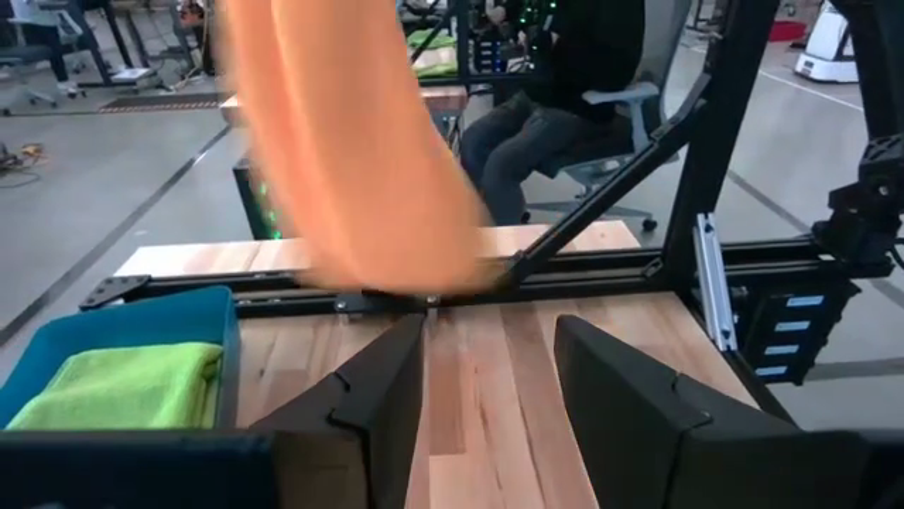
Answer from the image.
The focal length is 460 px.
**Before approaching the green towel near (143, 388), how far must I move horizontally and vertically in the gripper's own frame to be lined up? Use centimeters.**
left by 27.4 centimeters and down by 17.8 centimeters

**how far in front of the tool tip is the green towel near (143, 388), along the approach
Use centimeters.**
22.4 centimeters

